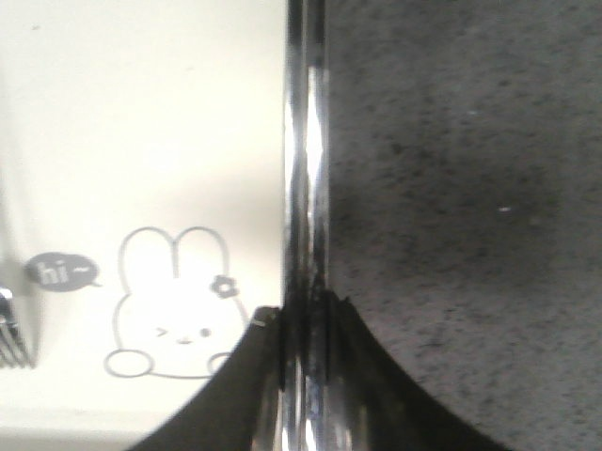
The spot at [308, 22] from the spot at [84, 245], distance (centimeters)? 14.9 centimeters.
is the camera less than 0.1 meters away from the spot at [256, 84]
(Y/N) N.
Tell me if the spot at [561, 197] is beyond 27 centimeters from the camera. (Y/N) N.
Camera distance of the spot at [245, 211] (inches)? 7.9 inches.
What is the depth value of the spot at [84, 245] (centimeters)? 20.4 centimeters.
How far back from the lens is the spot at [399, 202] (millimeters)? 201 millimeters.
